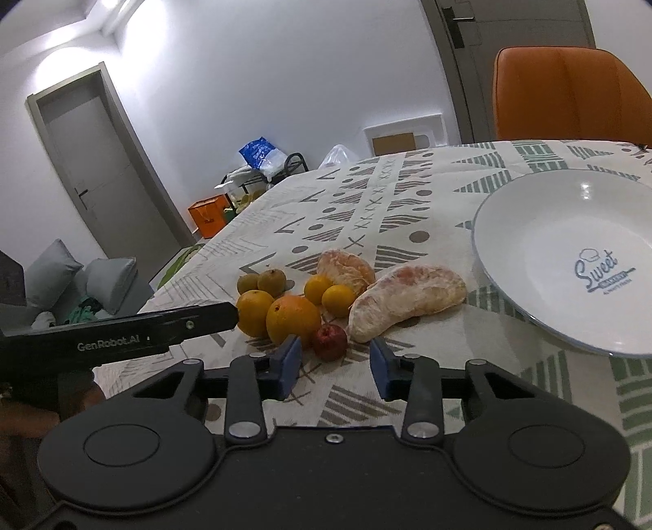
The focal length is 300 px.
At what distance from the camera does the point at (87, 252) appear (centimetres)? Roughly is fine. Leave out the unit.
177
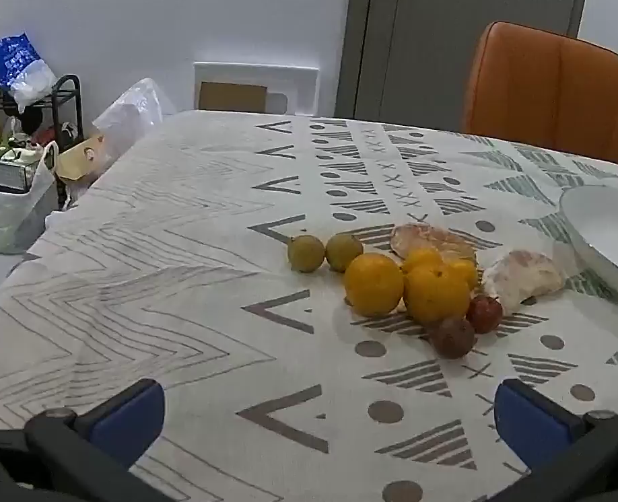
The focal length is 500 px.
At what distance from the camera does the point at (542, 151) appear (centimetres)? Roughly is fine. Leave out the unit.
64
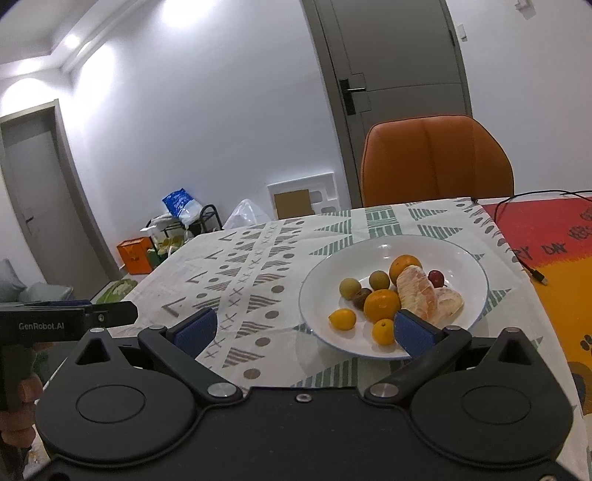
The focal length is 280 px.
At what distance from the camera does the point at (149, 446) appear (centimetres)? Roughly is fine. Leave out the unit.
3
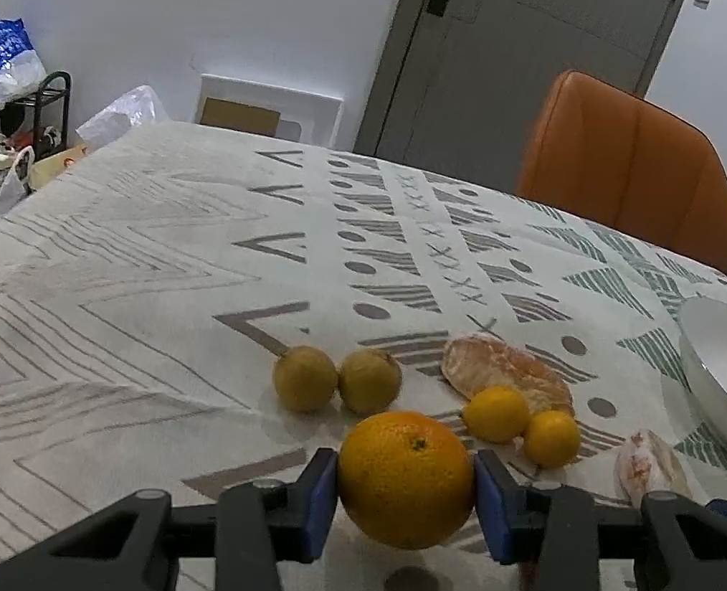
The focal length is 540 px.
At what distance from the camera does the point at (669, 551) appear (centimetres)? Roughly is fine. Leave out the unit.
7
